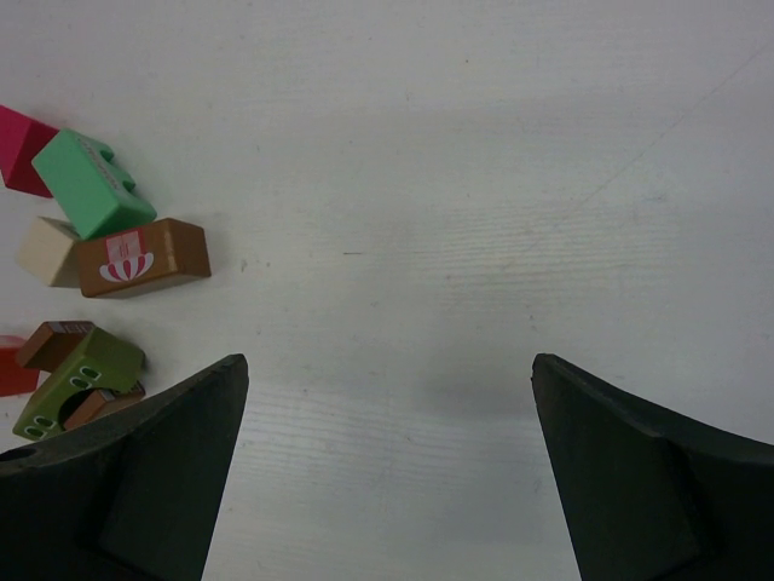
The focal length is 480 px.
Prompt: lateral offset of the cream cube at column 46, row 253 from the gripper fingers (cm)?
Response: My estimate is 19cm left.

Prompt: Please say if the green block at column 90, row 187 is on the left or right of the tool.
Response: Left, as far as I can tell.

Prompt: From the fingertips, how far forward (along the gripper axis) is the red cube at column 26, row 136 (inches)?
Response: 6in.

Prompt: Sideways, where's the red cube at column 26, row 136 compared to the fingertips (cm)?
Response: About 20cm left, I think.

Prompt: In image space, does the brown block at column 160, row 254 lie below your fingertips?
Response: Nope.

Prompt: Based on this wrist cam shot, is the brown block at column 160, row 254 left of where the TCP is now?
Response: yep

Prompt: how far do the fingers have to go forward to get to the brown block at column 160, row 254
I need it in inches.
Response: Approx. 3in.

